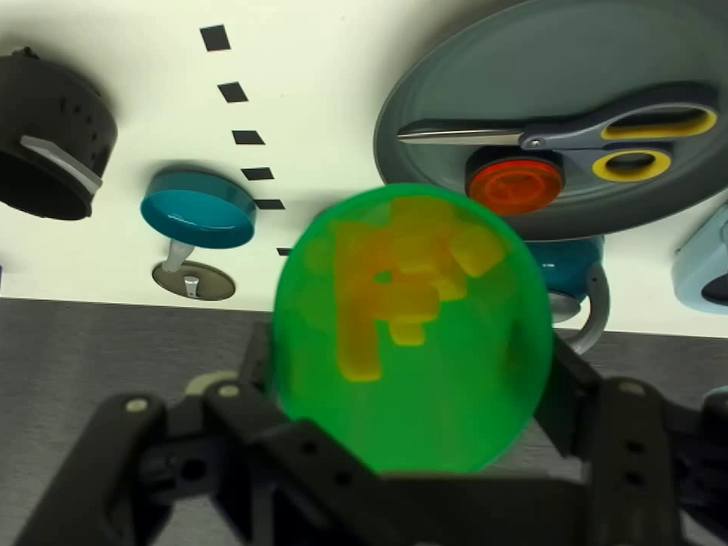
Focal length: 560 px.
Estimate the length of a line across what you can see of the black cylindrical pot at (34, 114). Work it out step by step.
Actual size ≈ 12.1 cm
Opposite edges: (3, 203), (50, 61)
Apparent size = √((50 − 3)² + (203 − 61)²) = 150 px
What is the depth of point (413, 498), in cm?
8.9
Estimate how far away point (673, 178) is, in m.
0.41
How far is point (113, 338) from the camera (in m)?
1.16
